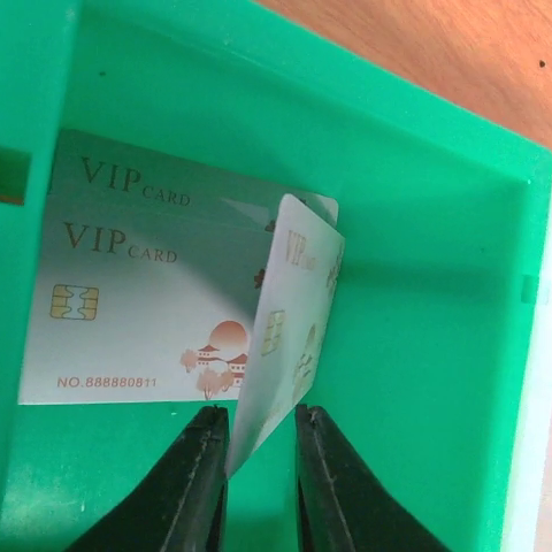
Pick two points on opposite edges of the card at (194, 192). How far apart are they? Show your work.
True span ≈ 1.6 cm
Edges: (188, 217), (201, 164)
Span in pixels = √((201 − 188)² + (217 − 164)²) = 55 px
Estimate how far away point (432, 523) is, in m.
0.115
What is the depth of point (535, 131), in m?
0.235
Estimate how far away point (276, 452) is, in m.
0.165
